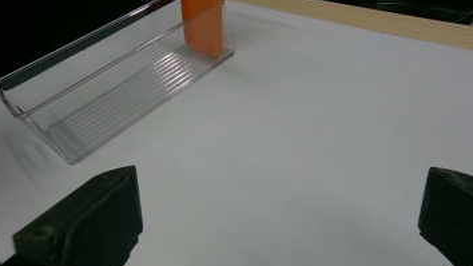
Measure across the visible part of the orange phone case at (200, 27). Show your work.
Physical size ≈ 4.9 cm
Edge pixels: (183, 27), (222, 27)
Size in the image = 222 − 183 = 39 px
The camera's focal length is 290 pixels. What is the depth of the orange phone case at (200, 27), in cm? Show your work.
Distance from the camera = focal length × physical size ÷ size in the image = 290 × 4.9 ÷ 39 = 36.4 cm
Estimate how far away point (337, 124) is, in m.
0.28
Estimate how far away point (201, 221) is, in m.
0.24
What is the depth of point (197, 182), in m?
0.27
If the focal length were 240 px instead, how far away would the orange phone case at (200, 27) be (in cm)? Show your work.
Distance from the camera = focal length × physical size ÷ size in the image = 240 × 4.9 ÷ 39 = 30.2 cm
